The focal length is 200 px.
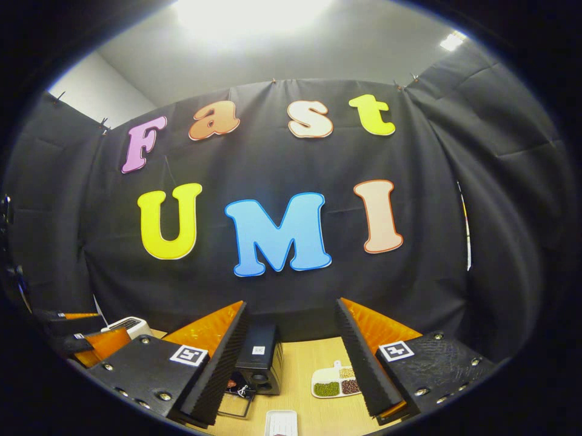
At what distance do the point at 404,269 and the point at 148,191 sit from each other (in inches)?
41.99

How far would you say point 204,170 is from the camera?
24.99 inches

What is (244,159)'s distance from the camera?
2.119 feet

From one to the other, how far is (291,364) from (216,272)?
17.88 inches

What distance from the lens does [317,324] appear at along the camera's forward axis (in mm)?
598

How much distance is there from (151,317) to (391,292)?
100.3 cm

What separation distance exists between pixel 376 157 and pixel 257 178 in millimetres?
451

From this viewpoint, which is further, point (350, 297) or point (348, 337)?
point (350, 297)

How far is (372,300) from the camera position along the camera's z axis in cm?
60.2

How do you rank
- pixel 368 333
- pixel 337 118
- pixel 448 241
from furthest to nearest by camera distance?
pixel 337 118 → pixel 448 241 → pixel 368 333

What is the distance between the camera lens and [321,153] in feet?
2.141

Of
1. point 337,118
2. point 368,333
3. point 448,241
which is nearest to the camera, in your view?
point 368,333

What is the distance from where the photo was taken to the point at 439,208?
22.60 inches

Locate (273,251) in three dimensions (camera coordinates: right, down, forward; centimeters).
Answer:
(-5.6, 12.2, 61.8)

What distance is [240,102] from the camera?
0.670 metres

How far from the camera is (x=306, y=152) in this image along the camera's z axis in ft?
2.135

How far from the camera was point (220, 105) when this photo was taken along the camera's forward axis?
0.663 m

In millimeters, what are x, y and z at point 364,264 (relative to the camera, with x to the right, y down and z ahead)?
(256, 183, 618)

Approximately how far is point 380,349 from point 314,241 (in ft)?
1.844

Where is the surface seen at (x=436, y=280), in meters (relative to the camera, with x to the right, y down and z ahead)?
(0.566, 0.270, 0.554)

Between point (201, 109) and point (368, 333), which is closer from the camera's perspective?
point (368, 333)

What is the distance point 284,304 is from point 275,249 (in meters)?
0.226

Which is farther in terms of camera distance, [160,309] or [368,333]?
[160,309]
